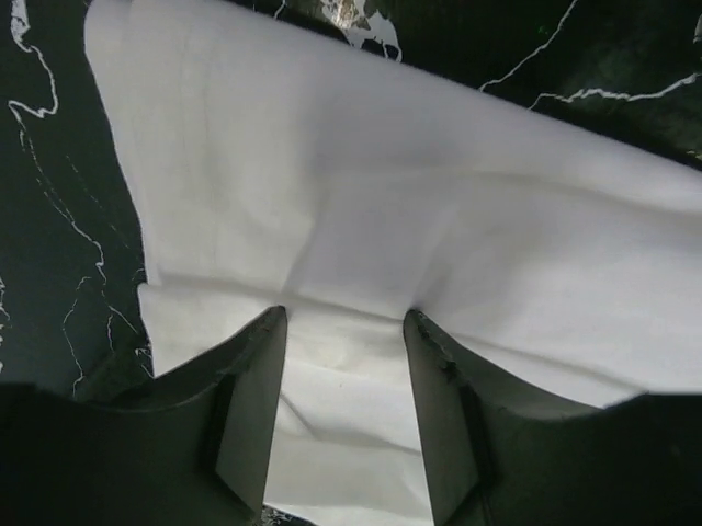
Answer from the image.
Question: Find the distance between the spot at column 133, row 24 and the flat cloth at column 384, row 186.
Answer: 0.081 m

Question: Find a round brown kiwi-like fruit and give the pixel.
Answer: The camera can't see the round brown kiwi-like fruit from here.

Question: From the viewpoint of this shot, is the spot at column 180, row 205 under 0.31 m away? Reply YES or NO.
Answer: YES

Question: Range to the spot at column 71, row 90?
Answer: 0.129 m

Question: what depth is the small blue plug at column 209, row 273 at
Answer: No small blue plug in view, so I can't say.

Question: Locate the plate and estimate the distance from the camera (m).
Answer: I can't answer that: there isn't a plate in the photo.

